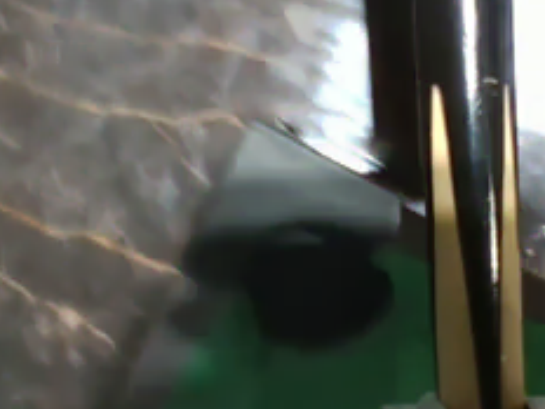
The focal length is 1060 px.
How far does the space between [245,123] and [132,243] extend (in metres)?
0.049

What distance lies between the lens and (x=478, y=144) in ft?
0.560

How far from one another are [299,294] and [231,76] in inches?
3.44

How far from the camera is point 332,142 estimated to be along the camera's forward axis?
0.307m

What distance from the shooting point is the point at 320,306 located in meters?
0.248

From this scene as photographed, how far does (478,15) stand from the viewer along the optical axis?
0.168 metres

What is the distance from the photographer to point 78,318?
31.7 cm

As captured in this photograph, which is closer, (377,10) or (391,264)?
(391,264)

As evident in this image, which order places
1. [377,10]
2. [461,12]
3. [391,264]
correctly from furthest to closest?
[377,10] > [391,264] > [461,12]

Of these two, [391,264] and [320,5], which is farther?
[320,5]

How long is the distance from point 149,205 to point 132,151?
1.7 cm

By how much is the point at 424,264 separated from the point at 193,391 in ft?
0.195

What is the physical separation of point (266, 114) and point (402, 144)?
0.041m

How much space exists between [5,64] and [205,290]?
114 mm

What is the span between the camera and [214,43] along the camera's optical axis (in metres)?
0.308

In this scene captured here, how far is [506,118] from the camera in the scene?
0.173 metres

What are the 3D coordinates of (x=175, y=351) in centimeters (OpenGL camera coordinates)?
(-2.2, -3.3, -24.1)

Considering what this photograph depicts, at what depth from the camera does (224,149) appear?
310mm

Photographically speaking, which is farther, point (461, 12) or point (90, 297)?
point (90, 297)

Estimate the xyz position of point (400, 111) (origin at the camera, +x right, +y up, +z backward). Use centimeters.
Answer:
(3.7, 2.7, -30.5)

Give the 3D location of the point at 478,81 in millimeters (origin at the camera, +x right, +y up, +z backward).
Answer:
(33, 20, -170)

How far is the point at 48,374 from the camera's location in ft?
1.049

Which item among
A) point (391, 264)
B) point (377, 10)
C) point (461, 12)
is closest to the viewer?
point (461, 12)
